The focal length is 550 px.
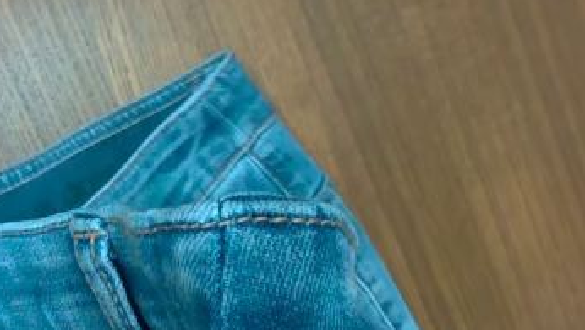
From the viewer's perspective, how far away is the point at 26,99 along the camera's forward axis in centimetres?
24.1

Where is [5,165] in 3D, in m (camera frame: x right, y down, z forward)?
(-0.126, 0.000, 0.235)

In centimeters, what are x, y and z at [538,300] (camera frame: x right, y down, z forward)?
(15.7, 8.7, 35.5)

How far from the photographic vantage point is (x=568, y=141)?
1.240ft

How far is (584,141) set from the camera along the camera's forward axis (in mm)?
384

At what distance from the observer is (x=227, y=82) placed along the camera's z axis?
11.01 inches

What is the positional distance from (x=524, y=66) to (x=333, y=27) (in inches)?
5.54

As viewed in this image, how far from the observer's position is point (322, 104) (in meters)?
0.302

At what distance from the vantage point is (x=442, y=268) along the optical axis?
32.6 cm

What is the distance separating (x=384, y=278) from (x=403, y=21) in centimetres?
15.0

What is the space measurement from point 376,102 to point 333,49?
3.8cm

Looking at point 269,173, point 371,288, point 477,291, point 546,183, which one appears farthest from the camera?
point 546,183

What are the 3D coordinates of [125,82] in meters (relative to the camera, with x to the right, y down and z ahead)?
(-0.080, -0.039, 0.260)

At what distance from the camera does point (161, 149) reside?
0.259 m

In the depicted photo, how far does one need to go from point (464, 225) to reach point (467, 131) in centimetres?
5.8

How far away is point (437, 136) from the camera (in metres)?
0.333

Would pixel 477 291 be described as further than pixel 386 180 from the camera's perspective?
Yes

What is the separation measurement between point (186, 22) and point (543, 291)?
10.88 inches

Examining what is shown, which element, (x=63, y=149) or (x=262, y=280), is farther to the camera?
(x=63, y=149)

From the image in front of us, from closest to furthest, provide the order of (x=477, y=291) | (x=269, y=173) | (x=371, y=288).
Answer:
1. (x=269, y=173)
2. (x=371, y=288)
3. (x=477, y=291)

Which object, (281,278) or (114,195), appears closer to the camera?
(281,278)

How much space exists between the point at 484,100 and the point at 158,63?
203 mm

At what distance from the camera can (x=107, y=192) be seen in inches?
9.68
